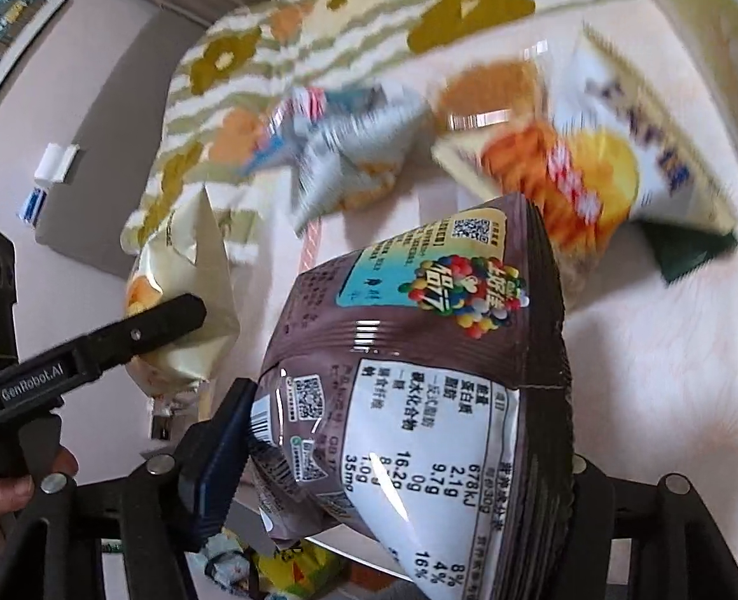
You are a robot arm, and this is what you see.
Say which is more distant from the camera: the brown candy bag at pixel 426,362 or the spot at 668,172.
spot at 668,172
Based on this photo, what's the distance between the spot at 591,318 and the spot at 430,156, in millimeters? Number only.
146
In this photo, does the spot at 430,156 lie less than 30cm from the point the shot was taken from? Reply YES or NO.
YES.
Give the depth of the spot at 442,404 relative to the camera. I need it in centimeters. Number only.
7.2
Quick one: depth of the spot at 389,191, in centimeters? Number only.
26.9
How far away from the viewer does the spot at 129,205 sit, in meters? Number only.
1.074
